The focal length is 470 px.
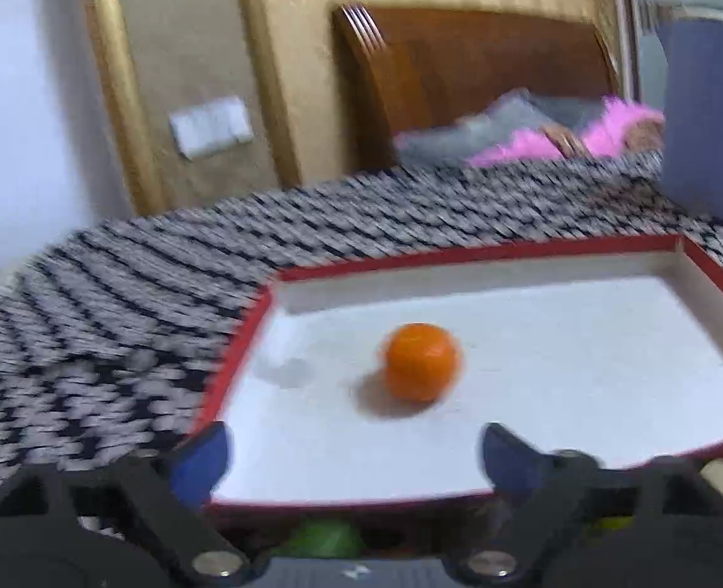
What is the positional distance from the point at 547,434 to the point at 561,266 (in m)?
0.147

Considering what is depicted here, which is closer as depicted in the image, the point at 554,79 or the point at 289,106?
the point at 289,106

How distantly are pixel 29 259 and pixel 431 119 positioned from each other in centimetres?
108.7

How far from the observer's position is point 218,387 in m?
0.240

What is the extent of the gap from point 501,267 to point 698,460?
0.653ft

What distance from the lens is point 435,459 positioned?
0.214 m

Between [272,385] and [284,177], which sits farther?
[284,177]

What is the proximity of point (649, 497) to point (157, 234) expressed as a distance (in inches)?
25.27

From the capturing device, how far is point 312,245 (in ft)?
1.561

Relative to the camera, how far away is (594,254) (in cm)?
31.3

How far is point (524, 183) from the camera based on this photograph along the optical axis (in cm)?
54.8

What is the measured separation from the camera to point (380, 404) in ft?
0.831

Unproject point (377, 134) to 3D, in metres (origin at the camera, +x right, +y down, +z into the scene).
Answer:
(0.044, -0.426, 1.205)

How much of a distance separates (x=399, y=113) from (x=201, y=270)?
889 mm

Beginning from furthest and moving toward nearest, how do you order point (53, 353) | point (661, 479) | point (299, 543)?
point (53, 353)
point (299, 543)
point (661, 479)

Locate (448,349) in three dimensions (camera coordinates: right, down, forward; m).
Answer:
(0.046, 0.029, 0.244)

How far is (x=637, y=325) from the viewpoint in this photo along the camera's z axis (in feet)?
0.885

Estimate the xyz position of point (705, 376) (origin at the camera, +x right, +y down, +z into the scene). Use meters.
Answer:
(0.202, 0.046, 0.219)

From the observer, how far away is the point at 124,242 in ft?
1.963

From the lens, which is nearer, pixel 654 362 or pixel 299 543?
pixel 299 543

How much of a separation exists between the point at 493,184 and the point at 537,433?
0.405 meters

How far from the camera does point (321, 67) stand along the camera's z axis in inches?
44.97

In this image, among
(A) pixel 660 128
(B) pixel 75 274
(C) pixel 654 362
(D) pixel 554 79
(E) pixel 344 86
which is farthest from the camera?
(D) pixel 554 79
